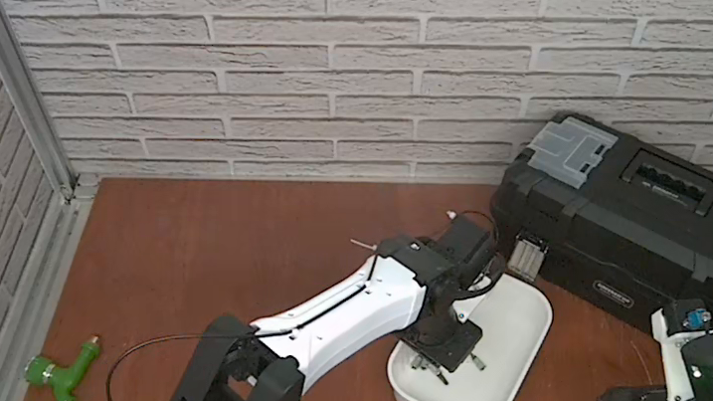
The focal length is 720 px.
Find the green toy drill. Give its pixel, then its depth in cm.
(63, 379), 97.3 cm
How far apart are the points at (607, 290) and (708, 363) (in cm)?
47.7
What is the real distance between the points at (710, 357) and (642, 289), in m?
0.423
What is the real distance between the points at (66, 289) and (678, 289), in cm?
87.2
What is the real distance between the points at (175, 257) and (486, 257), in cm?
55.0
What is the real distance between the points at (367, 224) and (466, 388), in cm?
32.7
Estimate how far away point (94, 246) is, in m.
1.153
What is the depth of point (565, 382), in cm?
99.7
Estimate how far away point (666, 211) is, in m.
0.960
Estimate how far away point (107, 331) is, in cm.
103.5
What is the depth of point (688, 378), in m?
0.567
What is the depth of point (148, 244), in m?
1.142
